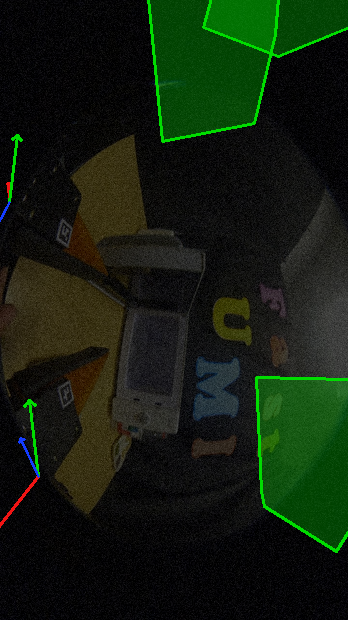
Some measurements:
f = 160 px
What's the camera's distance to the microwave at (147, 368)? About 64.7 centimetres
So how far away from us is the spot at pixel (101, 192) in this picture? About 25.1 centimetres
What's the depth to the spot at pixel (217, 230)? About 93.2 centimetres
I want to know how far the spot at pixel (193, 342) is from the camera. About 83.8 centimetres
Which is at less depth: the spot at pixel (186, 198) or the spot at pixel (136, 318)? The spot at pixel (136, 318)
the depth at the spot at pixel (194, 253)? About 19.5 centimetres
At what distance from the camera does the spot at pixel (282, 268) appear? About 108.2 centimetres
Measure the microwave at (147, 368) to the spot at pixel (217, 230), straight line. About 98.9 centimetres
